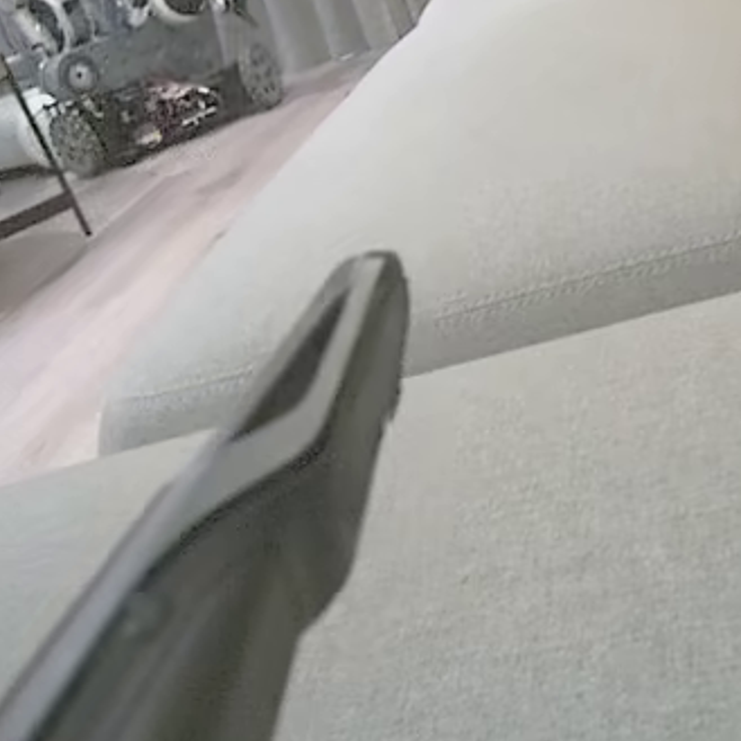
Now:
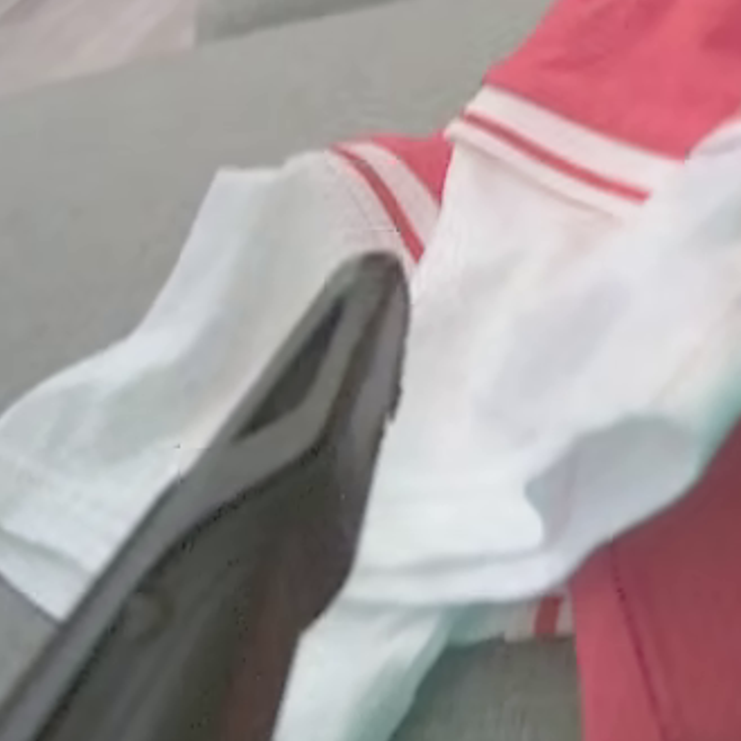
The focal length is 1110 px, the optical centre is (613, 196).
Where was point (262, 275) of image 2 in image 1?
hidden
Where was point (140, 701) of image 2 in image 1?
on the gripper
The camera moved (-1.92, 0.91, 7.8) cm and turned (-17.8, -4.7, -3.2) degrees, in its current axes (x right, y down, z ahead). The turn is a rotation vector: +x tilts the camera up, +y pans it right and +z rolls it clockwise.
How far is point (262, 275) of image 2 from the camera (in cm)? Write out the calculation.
In image 1: hidden, so can't triangulate
Depth ≈ 24.8 cm
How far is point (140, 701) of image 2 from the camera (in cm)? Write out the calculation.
In image 1: it moves with the camera, so can't triangulate
Depth ≈ 6.5 cm
